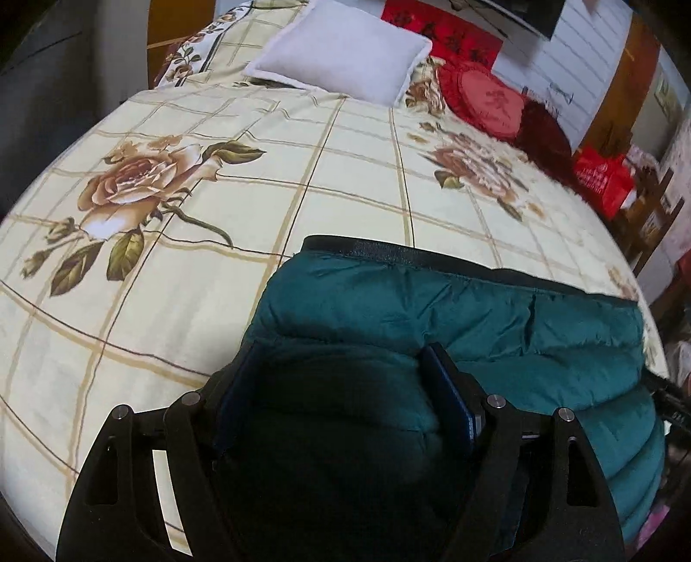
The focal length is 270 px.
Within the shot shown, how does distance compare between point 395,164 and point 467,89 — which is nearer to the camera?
point 395,164

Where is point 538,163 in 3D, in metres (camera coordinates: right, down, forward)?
(0.793, -0.484, 0.775)

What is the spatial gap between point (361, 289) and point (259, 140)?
0.283m

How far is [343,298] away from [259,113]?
0.380m

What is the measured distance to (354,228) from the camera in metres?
0.233

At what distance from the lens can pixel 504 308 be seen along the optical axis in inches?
5.04

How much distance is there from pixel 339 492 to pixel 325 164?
1.006 feet

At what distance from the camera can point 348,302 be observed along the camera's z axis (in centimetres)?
11.8

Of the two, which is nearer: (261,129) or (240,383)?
(240,383)

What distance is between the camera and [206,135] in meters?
0.288

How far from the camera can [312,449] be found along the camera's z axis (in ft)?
0.247

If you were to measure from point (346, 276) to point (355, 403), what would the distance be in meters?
0.059

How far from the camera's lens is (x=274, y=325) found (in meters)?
0.115

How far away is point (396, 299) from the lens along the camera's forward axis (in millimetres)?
121

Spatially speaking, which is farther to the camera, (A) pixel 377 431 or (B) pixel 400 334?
(B) pixel 400 334

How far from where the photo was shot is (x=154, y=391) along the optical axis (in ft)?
0.385

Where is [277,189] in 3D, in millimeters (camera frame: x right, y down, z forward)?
(-63, -90, 242)

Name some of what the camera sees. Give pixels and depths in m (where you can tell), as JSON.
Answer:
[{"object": "white pillow", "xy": [340, 47]}, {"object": "flowered bed cover", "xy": [216, 302], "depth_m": 0.162}, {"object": "red heart cushion", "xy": [488, 99], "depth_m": 0.723}, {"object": "red bag", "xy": [600, 182]}]
